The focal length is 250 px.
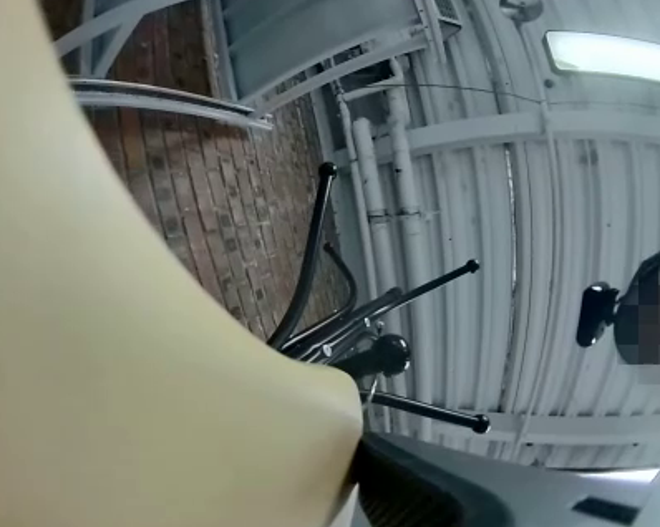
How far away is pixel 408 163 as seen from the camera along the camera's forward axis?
1136mm

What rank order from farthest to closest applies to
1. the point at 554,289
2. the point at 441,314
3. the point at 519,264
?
the point at 441,314, the point at 519,264, the point at 554,289

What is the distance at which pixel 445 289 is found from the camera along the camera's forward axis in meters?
1.54

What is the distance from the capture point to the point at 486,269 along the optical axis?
55.08 inches

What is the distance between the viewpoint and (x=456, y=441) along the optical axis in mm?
1724

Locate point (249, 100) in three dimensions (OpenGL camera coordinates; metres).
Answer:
(-0.240, 0.508, -0.709)

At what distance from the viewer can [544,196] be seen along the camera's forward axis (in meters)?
1.16

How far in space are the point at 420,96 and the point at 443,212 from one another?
28.16 inches

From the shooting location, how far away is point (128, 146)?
20.13 inches

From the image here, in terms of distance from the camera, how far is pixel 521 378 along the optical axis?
53.47 inches

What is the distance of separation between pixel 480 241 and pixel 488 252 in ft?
0.28

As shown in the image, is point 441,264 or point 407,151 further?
point 441,264

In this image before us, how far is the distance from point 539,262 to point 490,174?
1.902 ft

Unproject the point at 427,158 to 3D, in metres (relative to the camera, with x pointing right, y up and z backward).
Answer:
(0.573, 0.645, -1.443)

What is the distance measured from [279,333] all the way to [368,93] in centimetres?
134.1

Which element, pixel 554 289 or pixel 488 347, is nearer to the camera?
pixel 554 289

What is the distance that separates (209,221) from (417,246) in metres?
0.91

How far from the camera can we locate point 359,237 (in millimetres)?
1405

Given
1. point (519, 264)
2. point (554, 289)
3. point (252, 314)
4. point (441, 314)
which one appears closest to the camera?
point (252, 314)

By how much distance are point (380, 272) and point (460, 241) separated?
0.59m

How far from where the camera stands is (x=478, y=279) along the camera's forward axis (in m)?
1.43

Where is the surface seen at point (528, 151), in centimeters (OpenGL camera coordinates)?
(107.1, 65.9, -115.7)

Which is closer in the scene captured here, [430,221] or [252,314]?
[252,314]
